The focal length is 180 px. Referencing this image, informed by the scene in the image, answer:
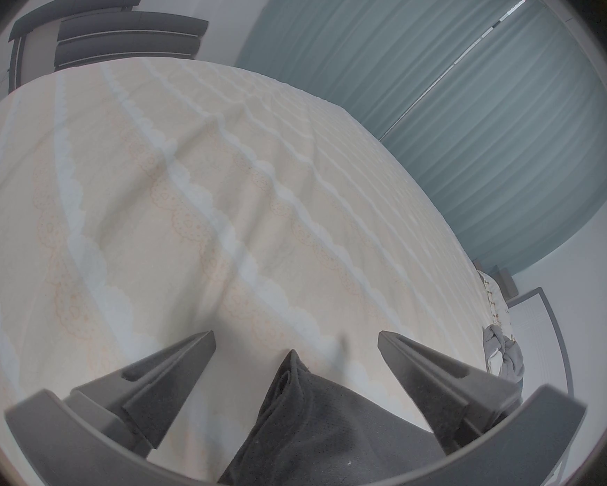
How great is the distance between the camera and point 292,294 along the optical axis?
11.7 cm

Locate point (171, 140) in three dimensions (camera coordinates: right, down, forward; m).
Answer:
(-0.112, -0.090, 0.121)

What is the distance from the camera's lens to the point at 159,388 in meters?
0.039

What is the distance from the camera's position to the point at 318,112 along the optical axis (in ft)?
1.572

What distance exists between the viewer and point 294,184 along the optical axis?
0.600 ft

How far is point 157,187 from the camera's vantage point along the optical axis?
0.317ft

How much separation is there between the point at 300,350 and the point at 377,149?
0.830 metres

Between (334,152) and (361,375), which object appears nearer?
(361,375)

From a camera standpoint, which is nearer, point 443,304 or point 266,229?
point 266,229

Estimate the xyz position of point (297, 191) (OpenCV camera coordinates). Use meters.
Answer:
(-0.006, -0.052, 0.180)

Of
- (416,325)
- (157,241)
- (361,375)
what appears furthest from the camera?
(416,325)

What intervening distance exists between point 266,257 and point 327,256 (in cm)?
5.7

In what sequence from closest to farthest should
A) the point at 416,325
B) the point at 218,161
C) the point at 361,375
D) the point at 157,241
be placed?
the point at 157,241 → the point at 361,375 → the point at 218,161 → the point at 416,325

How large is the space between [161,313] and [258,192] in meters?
0.114

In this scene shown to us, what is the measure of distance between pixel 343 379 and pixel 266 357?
5.8 centimetres

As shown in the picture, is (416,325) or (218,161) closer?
(218,161)

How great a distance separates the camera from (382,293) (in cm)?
17.5

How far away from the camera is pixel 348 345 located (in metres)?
0.119

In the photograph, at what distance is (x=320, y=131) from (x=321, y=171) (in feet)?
0.617

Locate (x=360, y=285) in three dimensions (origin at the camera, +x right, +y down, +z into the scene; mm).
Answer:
(53, 39, 161)

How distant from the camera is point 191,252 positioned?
3.64 inches

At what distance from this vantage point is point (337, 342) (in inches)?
4.56

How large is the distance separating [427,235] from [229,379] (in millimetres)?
504
